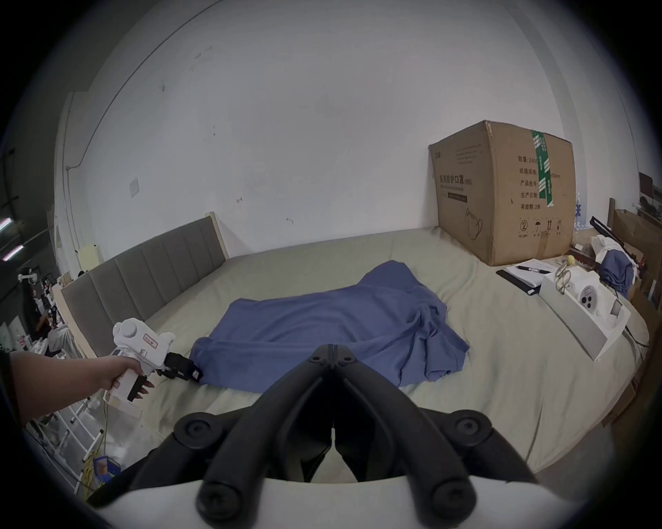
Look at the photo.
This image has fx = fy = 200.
the point at (276, 368) distance from lens:
35.8 cm
farther of the point at (439, 279) and the point at (382, 117):
The point at (382, 117)
depth reading for the point at (184, 159):
112.3 cm
